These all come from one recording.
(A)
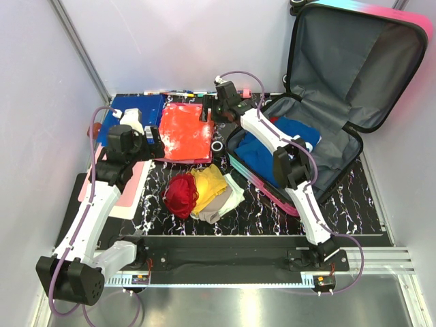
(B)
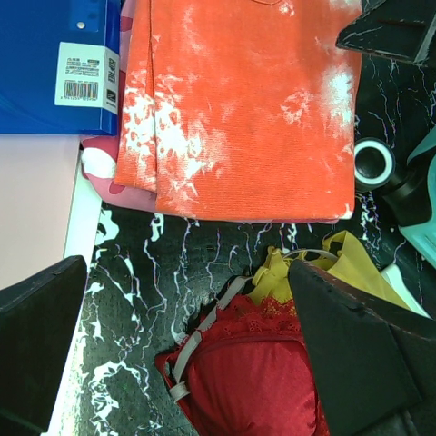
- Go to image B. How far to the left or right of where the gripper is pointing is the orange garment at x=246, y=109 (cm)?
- right 5.2 cm
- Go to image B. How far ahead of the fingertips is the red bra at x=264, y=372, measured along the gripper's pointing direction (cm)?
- 0.6 cm
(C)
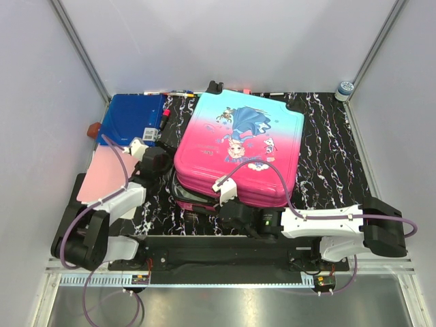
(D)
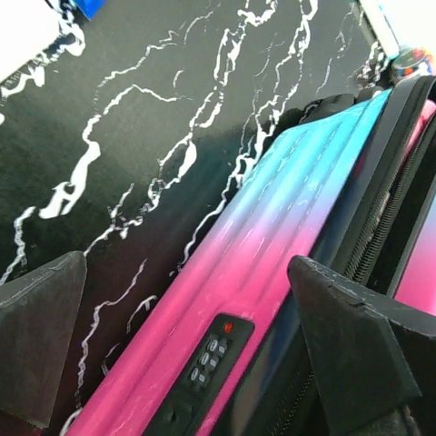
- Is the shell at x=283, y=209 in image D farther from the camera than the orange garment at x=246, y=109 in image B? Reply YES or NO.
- NO
